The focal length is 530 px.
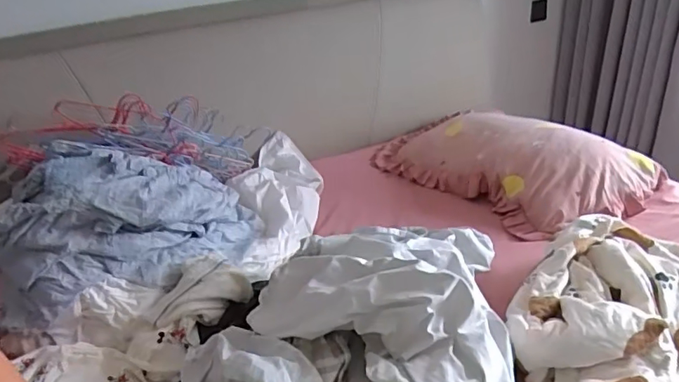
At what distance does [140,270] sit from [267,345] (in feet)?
1.234

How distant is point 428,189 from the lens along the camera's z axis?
1.551m

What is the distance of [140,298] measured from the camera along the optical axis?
1051 millimetres

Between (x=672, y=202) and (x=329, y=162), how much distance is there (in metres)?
0.986

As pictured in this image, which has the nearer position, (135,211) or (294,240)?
(135,211)

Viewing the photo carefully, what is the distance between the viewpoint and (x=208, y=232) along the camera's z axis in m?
1.192

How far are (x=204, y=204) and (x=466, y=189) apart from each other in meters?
0.726

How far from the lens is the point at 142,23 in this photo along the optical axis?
54.83 inches

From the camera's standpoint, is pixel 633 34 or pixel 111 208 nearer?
pixel 111 208

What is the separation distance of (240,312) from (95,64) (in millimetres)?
804

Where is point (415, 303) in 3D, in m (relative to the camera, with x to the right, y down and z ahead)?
(0.110, 0.162, 0.763)

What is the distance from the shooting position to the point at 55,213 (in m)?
1.060

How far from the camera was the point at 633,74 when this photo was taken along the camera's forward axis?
2.128 m

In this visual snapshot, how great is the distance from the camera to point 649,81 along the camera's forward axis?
2.092 m

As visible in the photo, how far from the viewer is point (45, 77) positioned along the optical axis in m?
1.346

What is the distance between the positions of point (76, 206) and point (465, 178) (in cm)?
96.5

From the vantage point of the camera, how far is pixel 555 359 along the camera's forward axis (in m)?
0.790

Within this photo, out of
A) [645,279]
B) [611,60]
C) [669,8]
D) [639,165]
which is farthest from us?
[611,60]

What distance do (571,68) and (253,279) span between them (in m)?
1.779

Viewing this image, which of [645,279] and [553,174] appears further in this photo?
[553,174]

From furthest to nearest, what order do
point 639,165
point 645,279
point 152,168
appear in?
point 639,165
point 152,168
point 645,279

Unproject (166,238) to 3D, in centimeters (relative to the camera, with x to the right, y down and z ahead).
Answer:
(-35.3, 9.7, 109.6)

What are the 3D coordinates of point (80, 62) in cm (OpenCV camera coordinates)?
(-66.7, -33.0, 138.9)
